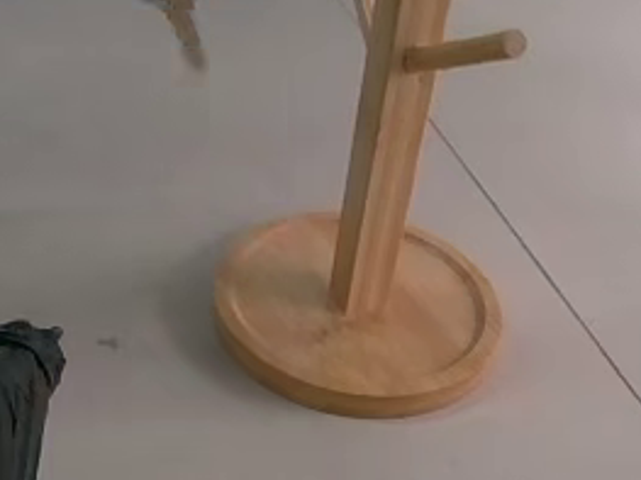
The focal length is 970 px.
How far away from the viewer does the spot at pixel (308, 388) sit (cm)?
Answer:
36.7cm
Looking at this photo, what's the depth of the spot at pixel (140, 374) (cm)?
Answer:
38.1cm
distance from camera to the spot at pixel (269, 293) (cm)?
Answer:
40.4cm
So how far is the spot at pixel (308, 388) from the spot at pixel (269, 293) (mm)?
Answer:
53mm
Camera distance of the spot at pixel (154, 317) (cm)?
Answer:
41.0cm
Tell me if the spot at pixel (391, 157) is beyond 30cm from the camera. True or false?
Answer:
True
